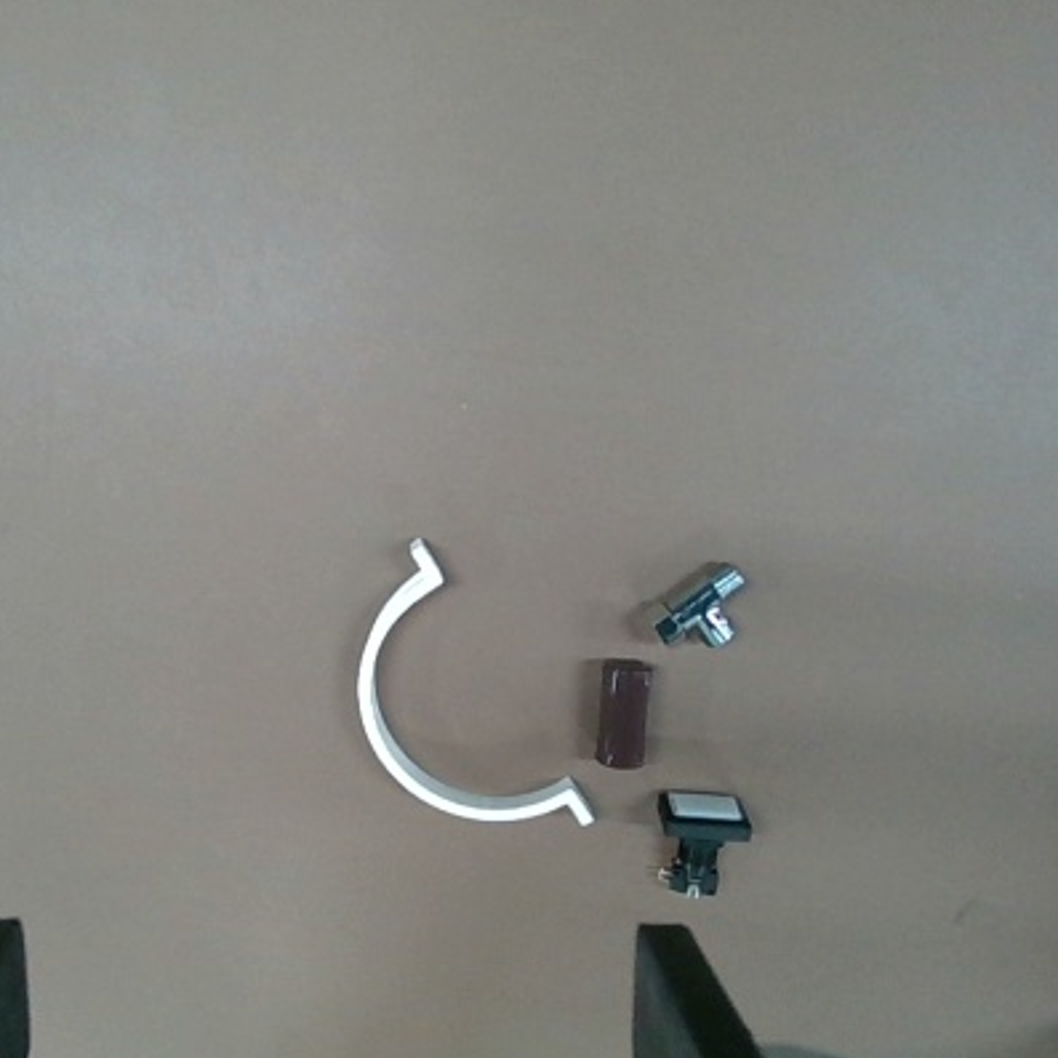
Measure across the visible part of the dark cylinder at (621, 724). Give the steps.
True size ≈ 6.5 cm
Opposite edges: (617, 768), (629, 660)
Apparent size = √((629 - 617)² + (768 - 660)²) = 109 px
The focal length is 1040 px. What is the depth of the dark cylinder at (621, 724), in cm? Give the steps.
Depth = focal length × true size / apparent size = 1040 × 6.5 / 109 = 62.0 cm
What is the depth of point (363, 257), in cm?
59.5
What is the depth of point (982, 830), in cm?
62.9
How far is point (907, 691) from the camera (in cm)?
61.7
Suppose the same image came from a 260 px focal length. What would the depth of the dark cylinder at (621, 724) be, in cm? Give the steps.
Depth = focal length × true size / apparent size = 260 × 6.5 / 109 = 15.5 cm
